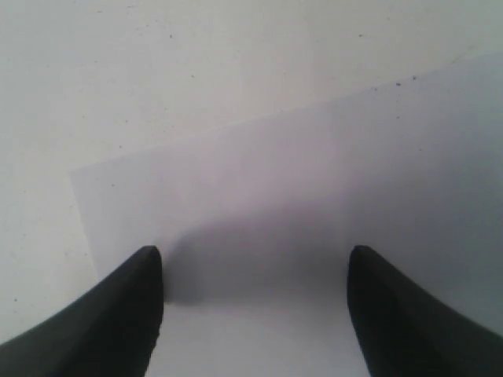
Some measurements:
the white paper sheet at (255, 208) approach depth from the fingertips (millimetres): 16
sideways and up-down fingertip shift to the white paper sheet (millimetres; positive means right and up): [0, 14]
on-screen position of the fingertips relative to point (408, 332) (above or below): above
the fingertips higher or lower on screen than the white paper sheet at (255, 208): lower
